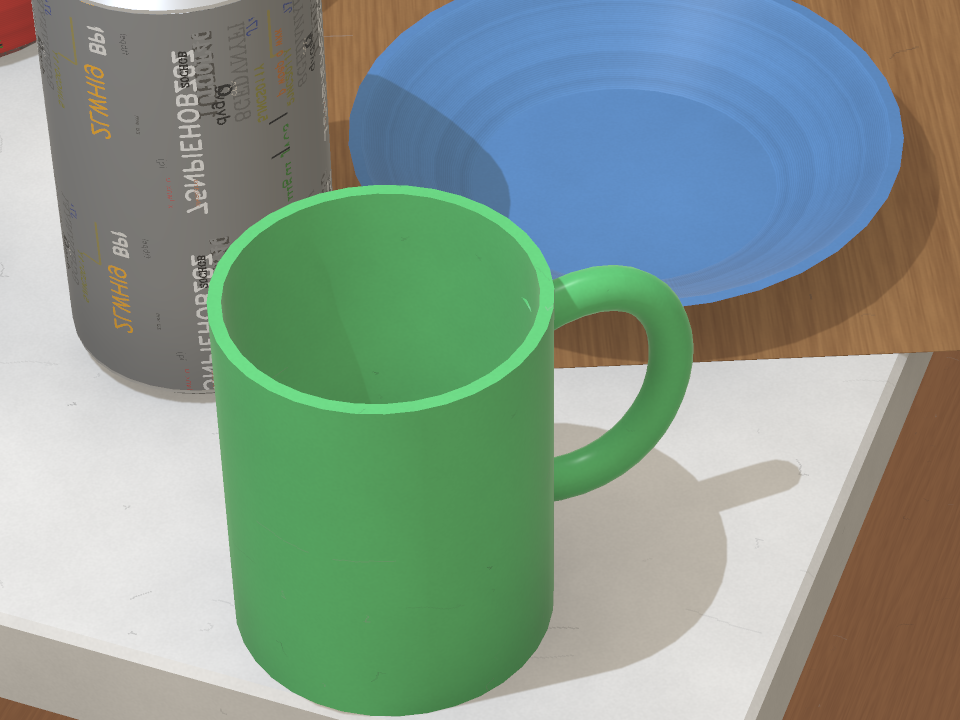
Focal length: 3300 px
Is the mug located at column 418, row 494 further away from the camera than the plate located at column 641, row 132? (yes/no) -> no
Tell me: the spot at column 470, row 523 or the spot at column 791, row 153, which is nearer the camera? -> spot at column 470, row 523
If you stretched a string from the mug located at column 418, row 494 straight to the spot at column 519, row 639, how long would it be in mm? -> 63
Quick sanity check: the spot at column 519, row 639 more than 300 mm out from the camera? (yes/no) -> yes
which one is more distant the spot at column 542, row 239 or the spot at column 534, row 548 -> spot at column 542, row 239
